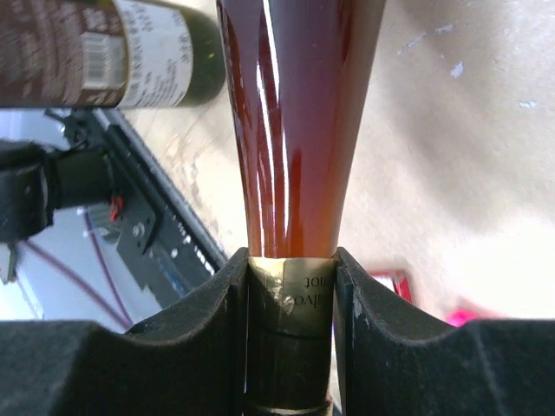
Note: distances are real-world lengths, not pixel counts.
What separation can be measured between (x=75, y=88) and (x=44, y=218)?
0.20 meters

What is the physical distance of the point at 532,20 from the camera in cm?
16.0

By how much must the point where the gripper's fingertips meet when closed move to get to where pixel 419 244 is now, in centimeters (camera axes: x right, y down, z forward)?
(7.7, 0.4, 6.7)

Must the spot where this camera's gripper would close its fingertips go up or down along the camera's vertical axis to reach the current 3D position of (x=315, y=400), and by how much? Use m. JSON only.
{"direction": "down", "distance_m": 0.042}

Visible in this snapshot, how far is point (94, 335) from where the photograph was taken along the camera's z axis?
1.53 inches

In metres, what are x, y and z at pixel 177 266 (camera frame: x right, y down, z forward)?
(-0.102, 0.060, 0.391)

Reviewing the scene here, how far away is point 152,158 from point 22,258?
1.988 feet

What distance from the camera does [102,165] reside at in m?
0.41

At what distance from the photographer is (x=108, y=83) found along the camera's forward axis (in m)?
0.23

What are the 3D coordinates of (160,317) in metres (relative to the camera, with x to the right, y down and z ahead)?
(-0.025, 0.023, 0.081)

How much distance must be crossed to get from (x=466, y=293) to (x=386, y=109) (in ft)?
0.37

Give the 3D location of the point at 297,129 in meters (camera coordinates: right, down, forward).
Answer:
(0.006, -0.023, 0.113)

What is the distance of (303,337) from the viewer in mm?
114

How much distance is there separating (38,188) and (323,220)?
1.071ft

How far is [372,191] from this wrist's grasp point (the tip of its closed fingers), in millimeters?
100

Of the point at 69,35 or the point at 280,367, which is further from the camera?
the point at 69,35

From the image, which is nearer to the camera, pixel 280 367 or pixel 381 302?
pixel 381 302

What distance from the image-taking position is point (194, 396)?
6.4 centimetres

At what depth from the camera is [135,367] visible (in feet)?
0.15

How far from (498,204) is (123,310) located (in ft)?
1.55

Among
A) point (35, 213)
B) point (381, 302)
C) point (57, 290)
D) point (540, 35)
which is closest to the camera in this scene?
point (381, 302)

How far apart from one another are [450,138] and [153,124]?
0.28m

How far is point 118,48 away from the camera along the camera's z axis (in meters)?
0.22

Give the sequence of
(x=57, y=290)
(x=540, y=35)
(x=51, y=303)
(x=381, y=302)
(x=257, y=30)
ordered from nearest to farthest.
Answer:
(x=381, y=302) → (x=257, y=30) → (x=540, y=35) → (x=57, y=290) → (x=51, y=303)

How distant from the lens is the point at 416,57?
196 millimetres

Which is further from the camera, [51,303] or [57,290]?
[51,303]

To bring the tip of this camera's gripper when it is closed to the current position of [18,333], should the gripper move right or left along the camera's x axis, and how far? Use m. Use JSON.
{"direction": "left", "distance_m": 0.029}
